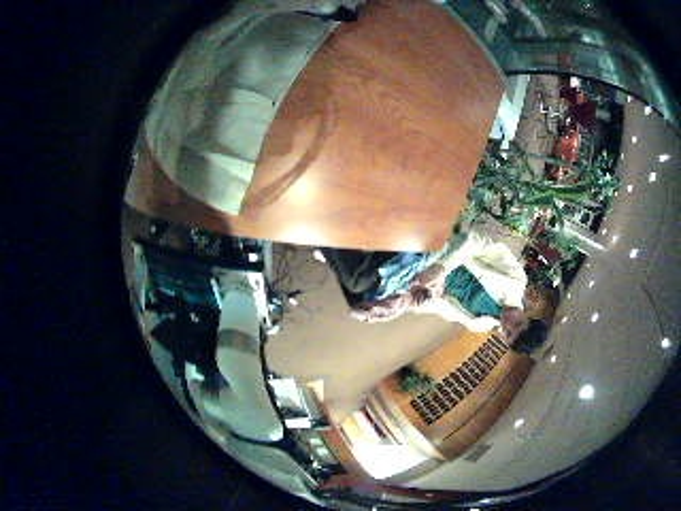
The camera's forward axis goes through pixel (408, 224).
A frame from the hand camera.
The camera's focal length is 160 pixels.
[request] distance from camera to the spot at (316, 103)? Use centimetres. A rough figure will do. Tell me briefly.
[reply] Looks like 18 centimetres.
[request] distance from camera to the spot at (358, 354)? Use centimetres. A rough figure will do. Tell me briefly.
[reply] Looks like 189 centimetres.
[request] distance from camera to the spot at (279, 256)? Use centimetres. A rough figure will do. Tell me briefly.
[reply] Looks like 87 centimetres.
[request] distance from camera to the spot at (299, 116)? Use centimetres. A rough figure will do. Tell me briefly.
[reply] Looks like 17 centimetres.
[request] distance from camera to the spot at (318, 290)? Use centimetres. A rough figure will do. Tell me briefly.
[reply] Looks like 115 centimetres.
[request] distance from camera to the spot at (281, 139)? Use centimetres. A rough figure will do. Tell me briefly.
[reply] Looks like 17 centimetres.
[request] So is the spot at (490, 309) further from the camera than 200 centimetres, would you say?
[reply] No.
